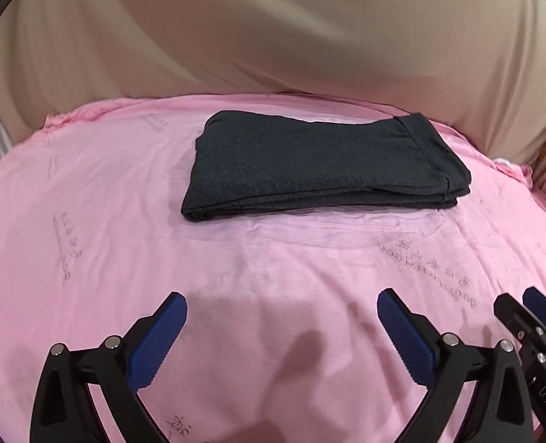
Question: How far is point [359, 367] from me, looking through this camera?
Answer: ~4.3 inches

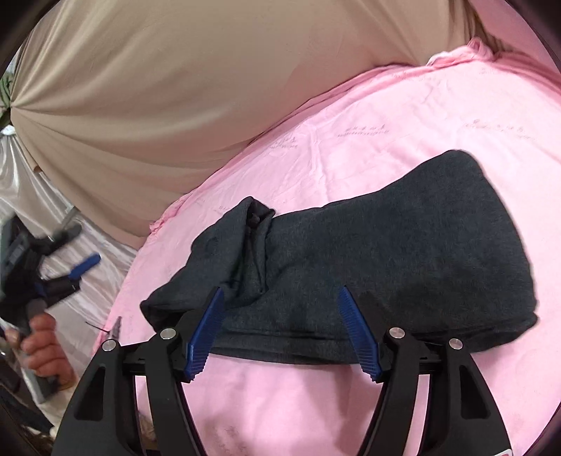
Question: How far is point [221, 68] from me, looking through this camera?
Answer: ~13.4 inches

